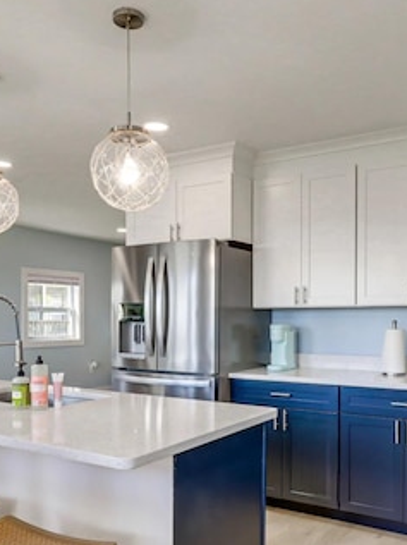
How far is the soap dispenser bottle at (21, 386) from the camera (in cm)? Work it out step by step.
Edge pixels: (21, 366), (21, 407)
Real size: about 16.2 cm
Size in pixels = 407 - 366 = 41 px
Focal length: about 530 px
Distance = focal length * real size / size in pixels = 530 * 16.2 / 41 = 209.4 cm
